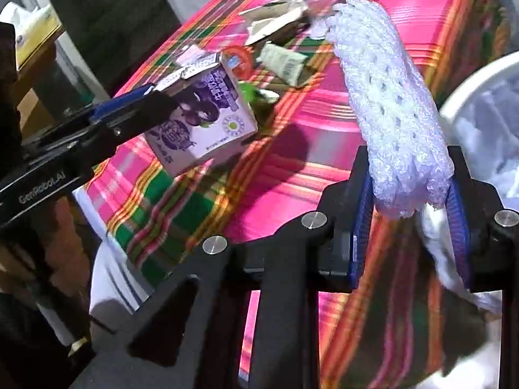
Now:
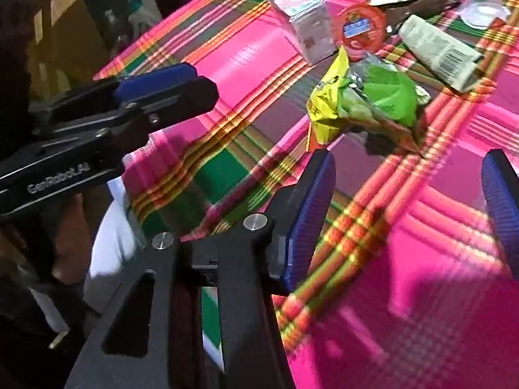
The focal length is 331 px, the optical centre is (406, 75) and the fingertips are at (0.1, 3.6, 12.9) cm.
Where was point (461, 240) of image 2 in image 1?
[292, 182]
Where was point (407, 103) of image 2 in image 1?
[252, 104]
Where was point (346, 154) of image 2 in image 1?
[231, 151]
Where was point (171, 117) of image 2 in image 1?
[130, 130]
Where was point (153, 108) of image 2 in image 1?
[116, 123]
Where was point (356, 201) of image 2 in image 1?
[232, 176]
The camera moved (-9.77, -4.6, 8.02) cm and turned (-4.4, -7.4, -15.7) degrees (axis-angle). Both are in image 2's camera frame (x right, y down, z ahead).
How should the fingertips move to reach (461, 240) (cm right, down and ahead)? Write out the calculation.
Same point in image 1: (292, 182)
Lens distortion: too large to triangulate
Depth: about 15.5 cm
Right of the camera: about 2.9 cm
Down from the camera: about 8.6 cm
From the fingertips = (right, down, depth) - fingertips = (2.9, 8.6, 15.5) - (0.1, 3.6, 12.9) = (2.8, 5.0, 2.6) cm
Would closing now pinch that exact spot? no
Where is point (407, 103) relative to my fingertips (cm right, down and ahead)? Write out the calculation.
Same point in image 1: (252, 104)
Lens distortion: too large to triangulate
Depth: about 18.2 cm
Right of the camera = (x - centre x) * depth / focal length = (407 - 406) * 18.2 / 331 = 0.1 cm
Down from the camera = (y - centre y) * depth / focal length = (103 - 75) * 18.2 / 331 = 1.5 cm
From the fingertips = (right, down, depth) - fingertips = (0.1, 1.5, 18.2) - (0.1, 3.6, 12.9) = (0.0, -2.1, 5.3) cm
Would closing now pinch that exact spot? no
